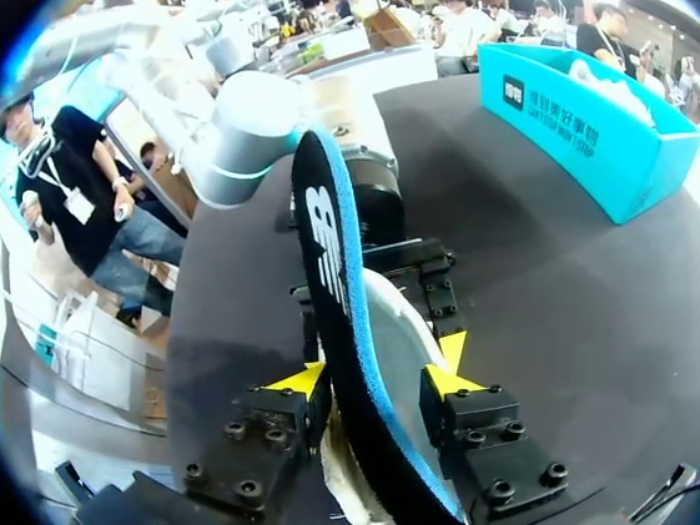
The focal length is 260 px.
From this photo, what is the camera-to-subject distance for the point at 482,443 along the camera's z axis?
0.06m

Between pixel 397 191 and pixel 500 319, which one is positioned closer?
pixel 397 191

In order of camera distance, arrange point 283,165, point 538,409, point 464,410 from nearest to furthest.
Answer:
point 464,410 < point 538,409 < point 283,165

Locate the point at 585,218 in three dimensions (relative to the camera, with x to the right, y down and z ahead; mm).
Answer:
(283, -57, 220)

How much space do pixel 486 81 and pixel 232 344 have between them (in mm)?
589

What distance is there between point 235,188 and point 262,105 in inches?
4.18

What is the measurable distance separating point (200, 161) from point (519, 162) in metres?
0.42

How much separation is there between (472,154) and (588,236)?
207 mm

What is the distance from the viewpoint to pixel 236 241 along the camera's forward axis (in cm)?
38.7

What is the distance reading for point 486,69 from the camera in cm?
33.4

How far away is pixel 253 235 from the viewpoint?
37.9cm

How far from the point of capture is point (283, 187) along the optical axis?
0.43m

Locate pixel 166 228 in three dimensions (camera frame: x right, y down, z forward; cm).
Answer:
(-74.9, -14.0, 87.1)

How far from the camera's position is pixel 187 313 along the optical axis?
1.105 ft

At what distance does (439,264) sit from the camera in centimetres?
19.0

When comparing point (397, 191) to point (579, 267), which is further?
point (579, 267)

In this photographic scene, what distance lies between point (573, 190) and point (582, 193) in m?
0.01

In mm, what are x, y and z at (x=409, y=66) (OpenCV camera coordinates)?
(239, -874, 905)

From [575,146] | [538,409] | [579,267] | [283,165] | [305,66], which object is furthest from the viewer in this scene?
[305,66]

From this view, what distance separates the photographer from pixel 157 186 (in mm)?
1060

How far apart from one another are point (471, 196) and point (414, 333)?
22.7 cm

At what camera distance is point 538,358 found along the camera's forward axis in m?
0.17
